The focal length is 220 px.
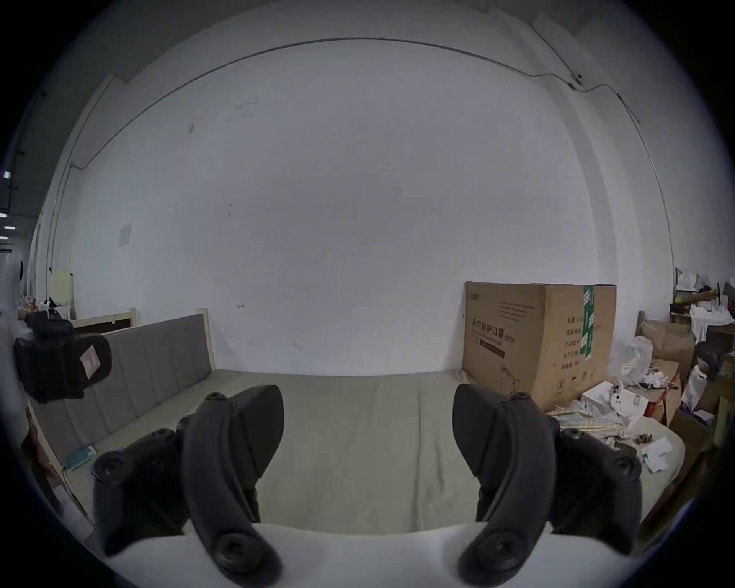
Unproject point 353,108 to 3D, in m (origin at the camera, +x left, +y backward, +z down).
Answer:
(0.087, -1.035, -1.166)

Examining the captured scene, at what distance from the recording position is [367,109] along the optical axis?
1.035 meters

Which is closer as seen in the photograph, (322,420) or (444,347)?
(322,420)

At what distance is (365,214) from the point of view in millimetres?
1080

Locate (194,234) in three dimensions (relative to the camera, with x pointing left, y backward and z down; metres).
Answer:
(1.107, -1.070, -0.383)

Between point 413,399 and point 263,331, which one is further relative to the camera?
point 263,331

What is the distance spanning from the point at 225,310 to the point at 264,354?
35.2cm

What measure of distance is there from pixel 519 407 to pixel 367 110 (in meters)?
1.531

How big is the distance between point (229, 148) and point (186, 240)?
67.2 cm

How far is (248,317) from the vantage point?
1.105 meters

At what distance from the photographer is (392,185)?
1.067 m

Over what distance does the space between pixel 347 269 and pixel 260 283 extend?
0.485 metres

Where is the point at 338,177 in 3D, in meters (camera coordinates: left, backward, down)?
(0.159, -1.066, -0.637)

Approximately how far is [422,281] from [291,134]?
118.6 cm

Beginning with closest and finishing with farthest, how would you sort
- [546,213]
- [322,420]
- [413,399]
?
[322,420], [413,399], [546,213]

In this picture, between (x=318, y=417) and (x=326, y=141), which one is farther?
(x=326, y=141)

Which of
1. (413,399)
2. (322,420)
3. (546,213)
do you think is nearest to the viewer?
(322,420)

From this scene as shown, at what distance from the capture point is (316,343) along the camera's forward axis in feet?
3.667

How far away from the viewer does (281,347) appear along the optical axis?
1.117 metres

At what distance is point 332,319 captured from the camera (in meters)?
1.112

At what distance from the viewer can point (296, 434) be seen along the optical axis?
60.6 cm

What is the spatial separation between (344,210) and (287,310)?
60.7cm

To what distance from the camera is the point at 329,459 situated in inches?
19.60
